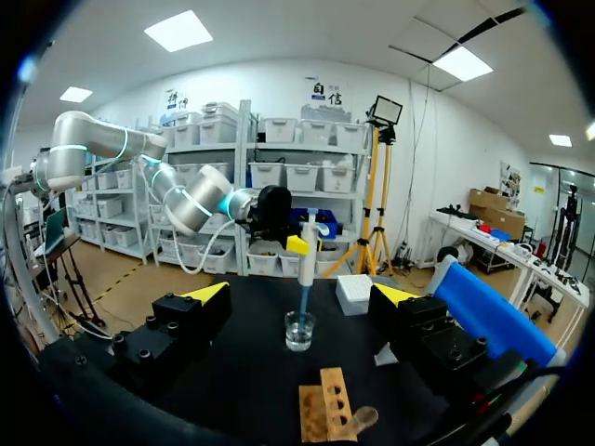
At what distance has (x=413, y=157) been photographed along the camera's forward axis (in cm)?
219.2

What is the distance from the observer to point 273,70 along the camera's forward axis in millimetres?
1916

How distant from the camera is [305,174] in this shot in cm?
162.2

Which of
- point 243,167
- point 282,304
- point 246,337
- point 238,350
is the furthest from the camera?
point 243,167

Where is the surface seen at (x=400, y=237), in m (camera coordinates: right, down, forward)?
(1.339, 0.277, 2.424)

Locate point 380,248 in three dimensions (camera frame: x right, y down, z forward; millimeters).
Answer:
(1034, 413, 2403)

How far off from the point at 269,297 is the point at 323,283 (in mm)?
205

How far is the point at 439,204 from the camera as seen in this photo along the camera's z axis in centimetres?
235.8

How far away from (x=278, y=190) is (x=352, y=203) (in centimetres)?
196.7

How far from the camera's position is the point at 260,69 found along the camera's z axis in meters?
1.905

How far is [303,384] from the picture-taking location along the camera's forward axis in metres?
0.282

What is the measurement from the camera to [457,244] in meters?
2.334

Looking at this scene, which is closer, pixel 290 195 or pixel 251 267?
pixel 290 195

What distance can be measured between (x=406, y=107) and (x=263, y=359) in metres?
2.863

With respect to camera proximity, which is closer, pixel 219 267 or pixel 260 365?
pixel 260 365

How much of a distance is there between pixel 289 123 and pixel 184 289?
1.873 meters

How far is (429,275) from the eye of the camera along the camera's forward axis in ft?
6.930

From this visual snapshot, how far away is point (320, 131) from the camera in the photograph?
1.636 metres

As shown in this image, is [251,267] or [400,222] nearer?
[251,267]

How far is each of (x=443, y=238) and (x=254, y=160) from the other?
2830mm

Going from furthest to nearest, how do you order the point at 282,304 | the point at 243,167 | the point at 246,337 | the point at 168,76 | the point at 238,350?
the point at 168,76, the point at 243,167, the point at 282,304, the point at 246,337, the point at 238,350

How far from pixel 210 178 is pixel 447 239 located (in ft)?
10.392

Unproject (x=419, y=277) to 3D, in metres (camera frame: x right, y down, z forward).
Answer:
(1.504, 0.770, 2.090)
